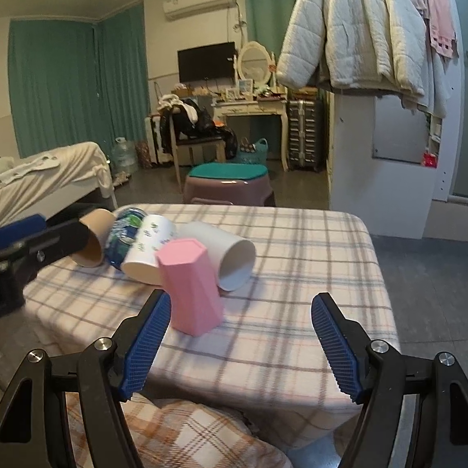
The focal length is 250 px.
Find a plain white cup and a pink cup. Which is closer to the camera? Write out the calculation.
Plain white cup: pixel (232, 270), depth: about 33.5 cm
Pink cup: pixel (184, 263), depth: about 22.8 cm
Comparison: 22.8 < 33.5
Closer to the camera: pink cup
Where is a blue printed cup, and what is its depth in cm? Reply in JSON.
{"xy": [127, 224], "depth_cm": 37.1}
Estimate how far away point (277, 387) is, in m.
0.200
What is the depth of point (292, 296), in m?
0.308
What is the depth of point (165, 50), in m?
2.512
